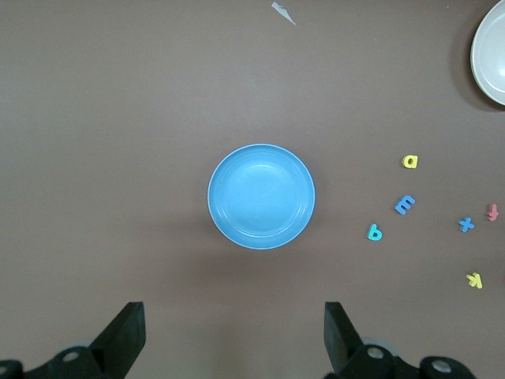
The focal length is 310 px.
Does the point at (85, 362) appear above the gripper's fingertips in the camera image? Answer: no
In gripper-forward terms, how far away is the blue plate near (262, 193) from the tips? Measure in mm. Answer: 421
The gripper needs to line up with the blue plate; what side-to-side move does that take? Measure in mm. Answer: right: 24
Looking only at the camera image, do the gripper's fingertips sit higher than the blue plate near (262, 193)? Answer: no
